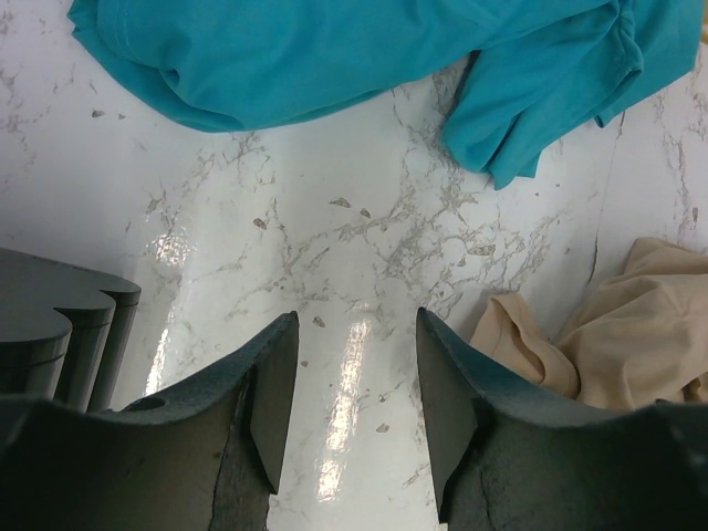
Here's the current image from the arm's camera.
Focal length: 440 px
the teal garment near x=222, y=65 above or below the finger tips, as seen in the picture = above
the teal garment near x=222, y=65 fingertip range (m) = 0.195
